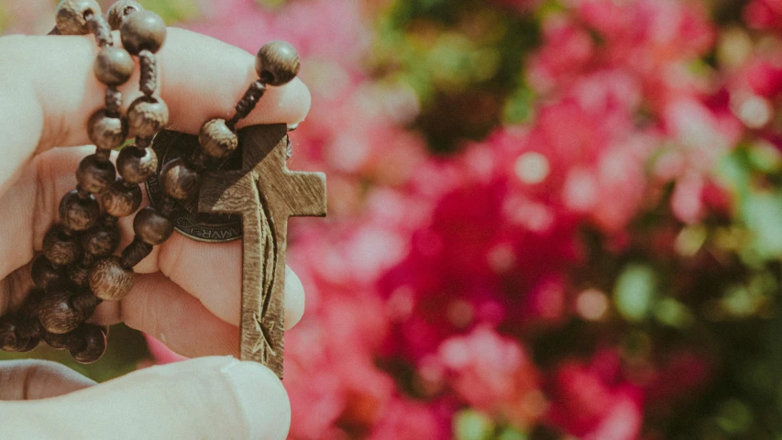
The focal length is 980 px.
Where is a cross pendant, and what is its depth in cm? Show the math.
Location: (264, 230)
Edge pixels: (264, 126), (264, 364)
Span in the image = 364 - 126 = 238 px
True span ~ 4.3 cm
Depth = focal length * true span / span in the image = 980 * 4.3 / 238 = 17.7 cm
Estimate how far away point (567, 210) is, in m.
0.22
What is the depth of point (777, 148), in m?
0.22
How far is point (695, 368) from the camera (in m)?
0.23
